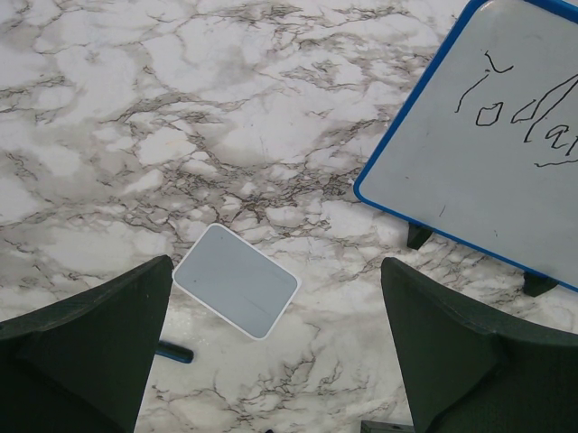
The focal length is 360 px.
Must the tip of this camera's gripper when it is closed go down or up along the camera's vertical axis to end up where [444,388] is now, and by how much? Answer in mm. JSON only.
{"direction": "down", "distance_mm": 23}

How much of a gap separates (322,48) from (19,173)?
0.36m

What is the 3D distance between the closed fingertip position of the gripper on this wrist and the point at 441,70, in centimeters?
18.2

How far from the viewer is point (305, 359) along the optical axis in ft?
1.09

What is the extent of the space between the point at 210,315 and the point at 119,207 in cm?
13.9

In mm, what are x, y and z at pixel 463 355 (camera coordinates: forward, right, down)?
(79, 38, 30)

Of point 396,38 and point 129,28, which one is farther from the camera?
point 396,38

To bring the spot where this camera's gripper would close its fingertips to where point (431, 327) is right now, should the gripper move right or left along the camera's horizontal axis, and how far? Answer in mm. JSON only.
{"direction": "right", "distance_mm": 45}

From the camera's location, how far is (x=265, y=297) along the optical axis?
32.2 centimetres

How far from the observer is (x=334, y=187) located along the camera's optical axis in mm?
383

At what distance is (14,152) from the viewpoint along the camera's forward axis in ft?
1.14

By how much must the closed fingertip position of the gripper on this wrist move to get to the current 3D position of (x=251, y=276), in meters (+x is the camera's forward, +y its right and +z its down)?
(0.176, -0.030, 0.032)

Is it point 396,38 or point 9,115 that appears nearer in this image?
point 9,115

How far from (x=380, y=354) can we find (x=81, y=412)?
304mm

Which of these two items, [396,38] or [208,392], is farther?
[396,38]

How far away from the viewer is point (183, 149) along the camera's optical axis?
371 mm

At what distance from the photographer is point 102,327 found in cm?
9.5

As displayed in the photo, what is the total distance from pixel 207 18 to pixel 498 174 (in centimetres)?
36.2

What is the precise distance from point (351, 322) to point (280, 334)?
0.234ft

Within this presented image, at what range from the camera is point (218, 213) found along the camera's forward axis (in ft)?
1.18

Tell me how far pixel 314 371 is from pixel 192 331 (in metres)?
0.12

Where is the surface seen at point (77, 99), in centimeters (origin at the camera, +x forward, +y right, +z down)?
(37.0, -22.7, -12.8)

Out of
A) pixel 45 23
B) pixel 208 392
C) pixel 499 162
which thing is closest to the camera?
pixel 499 162

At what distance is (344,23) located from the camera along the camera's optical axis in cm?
44.2

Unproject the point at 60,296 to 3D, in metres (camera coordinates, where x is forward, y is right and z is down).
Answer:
(0.319, -0.212, 0.069)

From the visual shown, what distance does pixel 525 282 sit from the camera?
1.246 feet

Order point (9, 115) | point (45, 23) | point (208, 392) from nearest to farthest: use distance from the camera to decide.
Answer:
point (208, 392)
point (9, 115)
point (45, 23)
